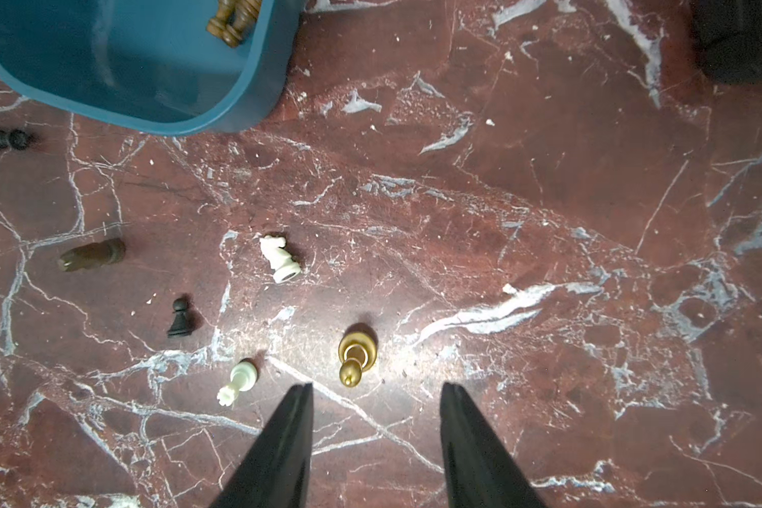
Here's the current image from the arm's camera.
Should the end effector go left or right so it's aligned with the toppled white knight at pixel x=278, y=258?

left

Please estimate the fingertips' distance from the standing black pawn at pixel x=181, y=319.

0.196 m

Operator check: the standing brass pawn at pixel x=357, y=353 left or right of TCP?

left

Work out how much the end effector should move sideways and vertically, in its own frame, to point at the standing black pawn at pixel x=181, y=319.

0.135 m to the left / 0.083 m down

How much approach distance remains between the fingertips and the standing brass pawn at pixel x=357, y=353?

0.095 m

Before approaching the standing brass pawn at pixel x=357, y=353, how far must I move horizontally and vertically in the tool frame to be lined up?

0.012 m to the left / 0.088 m down

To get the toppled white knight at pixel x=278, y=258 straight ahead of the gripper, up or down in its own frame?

down

